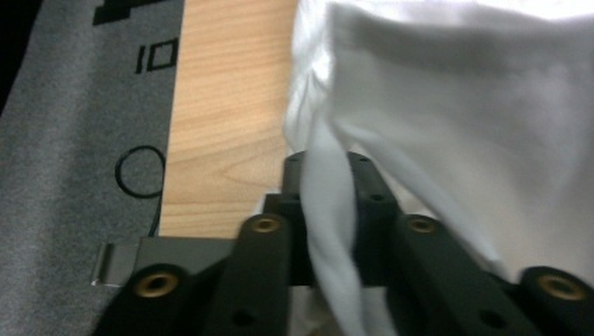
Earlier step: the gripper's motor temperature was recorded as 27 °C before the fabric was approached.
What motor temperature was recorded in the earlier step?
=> The recorded motor temperature was 27 °C.
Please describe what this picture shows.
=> A black robotic gripper is positioned at a piece of white fabric lying over a light wooden surface, with a grey textured surface bearing black markings to the left.
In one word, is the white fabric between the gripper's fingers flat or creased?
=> Creased
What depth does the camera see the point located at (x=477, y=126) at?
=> 108 mm.
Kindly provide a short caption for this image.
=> Black gripper at white fabric
